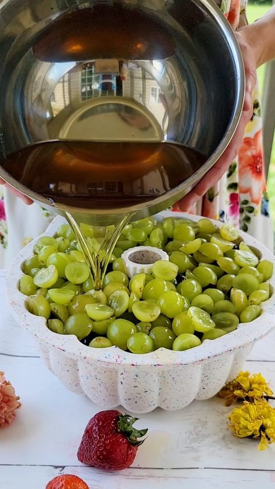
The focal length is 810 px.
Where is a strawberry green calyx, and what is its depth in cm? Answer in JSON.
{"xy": [130, 429], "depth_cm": 61.1}
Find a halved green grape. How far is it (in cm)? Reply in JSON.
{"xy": [120, 333], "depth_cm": 63.4}
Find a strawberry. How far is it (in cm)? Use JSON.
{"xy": [110, 441], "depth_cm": 60.3}
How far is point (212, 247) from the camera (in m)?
0.738
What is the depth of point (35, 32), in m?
0.629
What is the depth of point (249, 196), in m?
0.945
